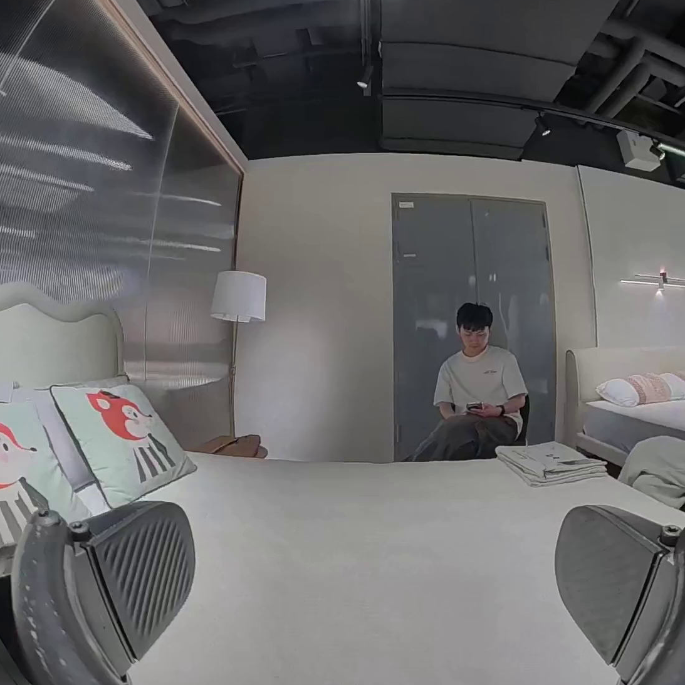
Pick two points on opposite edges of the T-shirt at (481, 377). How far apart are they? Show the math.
Physical size ≈ 49.3 cm
Edge pixels: (435, 388), (519, 369)
Size in pixels = √((519 − 435)² + (388 − 369)²) = 86 px
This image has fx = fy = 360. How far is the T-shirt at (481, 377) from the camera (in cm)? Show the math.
Distance from the camera = focal length × physical size / size in pixels = 360 × 49.3 / 86 = 206.4 cm
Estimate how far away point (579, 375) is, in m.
2.66
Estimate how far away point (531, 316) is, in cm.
291.9
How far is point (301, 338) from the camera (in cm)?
288.9
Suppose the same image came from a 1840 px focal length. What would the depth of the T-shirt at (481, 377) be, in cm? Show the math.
Distance from the camera = focal length × physical size / size in pixels = 1840 × 49.3 / 86 = 1054.8 cm
